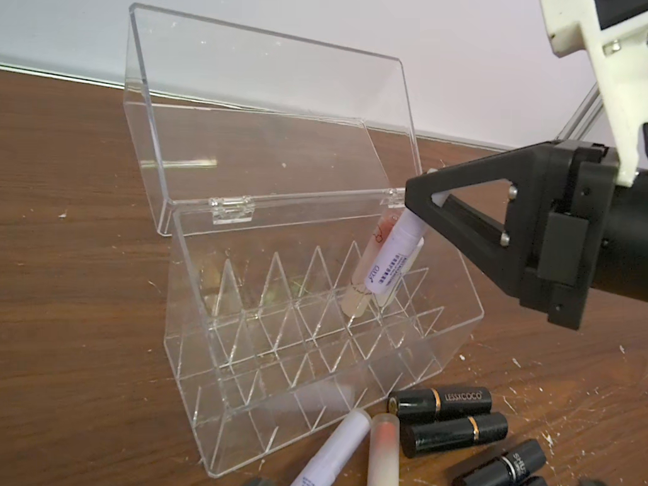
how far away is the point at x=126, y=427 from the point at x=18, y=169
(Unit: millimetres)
Straight line: 206 mm.
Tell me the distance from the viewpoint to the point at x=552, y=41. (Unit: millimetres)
It's roughly 157 mm from the lens.
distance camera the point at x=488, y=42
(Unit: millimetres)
Looks like 578 mm.
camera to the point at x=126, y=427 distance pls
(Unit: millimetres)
Estimated at 254 mm.
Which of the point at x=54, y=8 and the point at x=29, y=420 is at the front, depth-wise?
The point at x=29, y=420 is in front.
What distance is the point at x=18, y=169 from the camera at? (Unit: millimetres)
About 359 mm from the camera.
